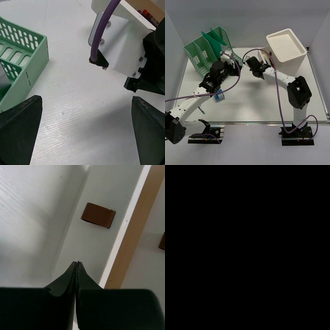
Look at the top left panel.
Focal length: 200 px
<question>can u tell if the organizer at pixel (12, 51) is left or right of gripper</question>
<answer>Left.</answer>
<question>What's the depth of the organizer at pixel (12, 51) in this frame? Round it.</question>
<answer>0.45 m.</answer>
